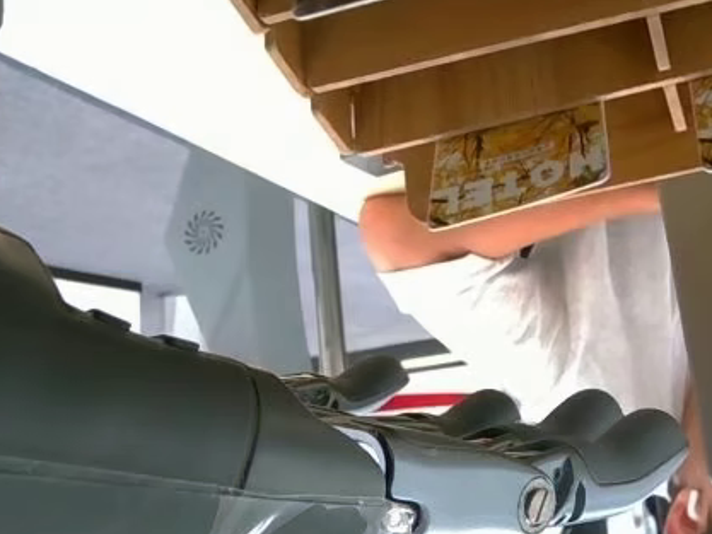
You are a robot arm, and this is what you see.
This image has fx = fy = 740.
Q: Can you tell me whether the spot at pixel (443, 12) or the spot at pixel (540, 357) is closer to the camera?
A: Pretty sure it's the spot at pixel (443, 12).
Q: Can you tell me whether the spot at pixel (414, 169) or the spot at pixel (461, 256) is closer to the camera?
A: Pretty sure it's the spot at pixel (414, 169).
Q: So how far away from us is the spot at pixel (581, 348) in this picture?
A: Its depth is about 65 cm.
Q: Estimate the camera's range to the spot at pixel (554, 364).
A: About 66 cm from the camera.
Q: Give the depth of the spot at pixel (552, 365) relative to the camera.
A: Maybe 66 cm.
